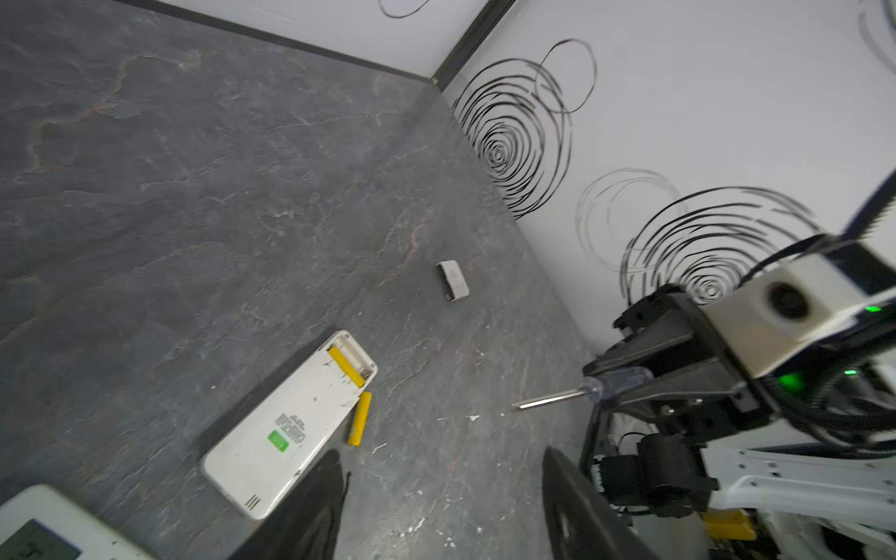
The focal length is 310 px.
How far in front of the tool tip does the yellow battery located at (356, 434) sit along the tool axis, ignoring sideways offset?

12.8 centimetres

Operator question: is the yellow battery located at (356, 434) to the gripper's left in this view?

Yes

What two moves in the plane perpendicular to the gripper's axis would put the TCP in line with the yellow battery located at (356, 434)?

Left: 7.4 centimetres, down: 14.2 centimetres

